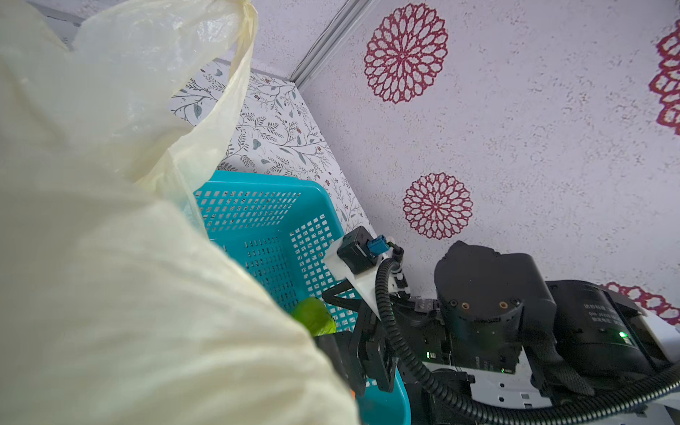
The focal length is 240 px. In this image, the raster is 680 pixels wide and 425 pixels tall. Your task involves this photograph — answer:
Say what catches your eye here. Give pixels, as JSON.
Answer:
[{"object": "bag", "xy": [106, 258]}]

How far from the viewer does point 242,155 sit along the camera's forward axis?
437 millimetres

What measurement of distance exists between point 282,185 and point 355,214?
13.77 inches

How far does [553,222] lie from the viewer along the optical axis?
1.838ft

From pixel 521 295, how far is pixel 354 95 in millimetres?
668

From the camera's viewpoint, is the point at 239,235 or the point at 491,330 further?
the point at 239,235

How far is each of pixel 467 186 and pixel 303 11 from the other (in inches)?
22.39

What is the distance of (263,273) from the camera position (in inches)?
14.76

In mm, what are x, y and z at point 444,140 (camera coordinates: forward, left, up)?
(628, -259, 170)

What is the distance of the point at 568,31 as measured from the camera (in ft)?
1.605

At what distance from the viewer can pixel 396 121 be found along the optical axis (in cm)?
67.4

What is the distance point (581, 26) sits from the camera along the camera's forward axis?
480 millimetres

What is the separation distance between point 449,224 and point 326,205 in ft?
1.343

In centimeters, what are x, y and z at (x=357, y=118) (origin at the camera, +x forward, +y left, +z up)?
(72.6, -4.8, 26.3)

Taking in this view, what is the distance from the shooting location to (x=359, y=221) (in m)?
0.644

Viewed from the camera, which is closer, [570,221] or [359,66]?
[570,221]

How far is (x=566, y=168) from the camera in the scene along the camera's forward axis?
20.96 inches

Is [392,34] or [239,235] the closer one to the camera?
[239,235]
